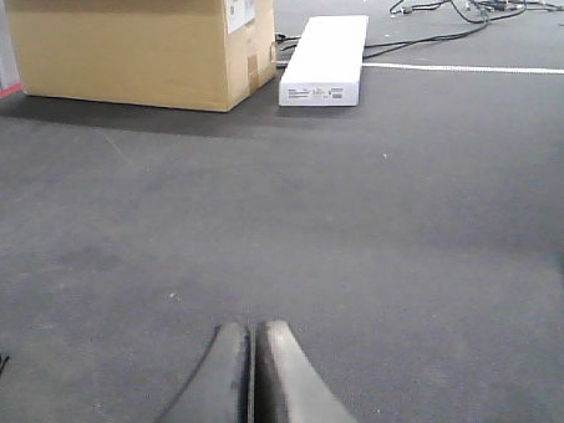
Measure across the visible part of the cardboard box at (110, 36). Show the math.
Actual size ≈ 50.0 cm
Edges: (13, 37), (273, 36)
Size in the image = √((273 - 13)² + (37 - 36)²) = 260 px
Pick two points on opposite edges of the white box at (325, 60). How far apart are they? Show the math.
Actual size ≈ 13.5 cm
Edges: (290, 60), (361, 60)
Size in the image = 361 - 290 = 71 px
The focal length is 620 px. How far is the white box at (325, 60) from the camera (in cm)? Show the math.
Distance from the camera = focal length × actual size / size in the image = 620 × 13.5 / 71 = 117.9 cm
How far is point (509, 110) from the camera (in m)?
1.028
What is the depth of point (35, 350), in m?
0.552
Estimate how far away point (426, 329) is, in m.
0.547
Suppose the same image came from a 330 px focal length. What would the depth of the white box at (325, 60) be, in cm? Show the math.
Distance from the camera = focal length × actual size / size in the image = 330 × 13.5 / 71 = 62.7 cm
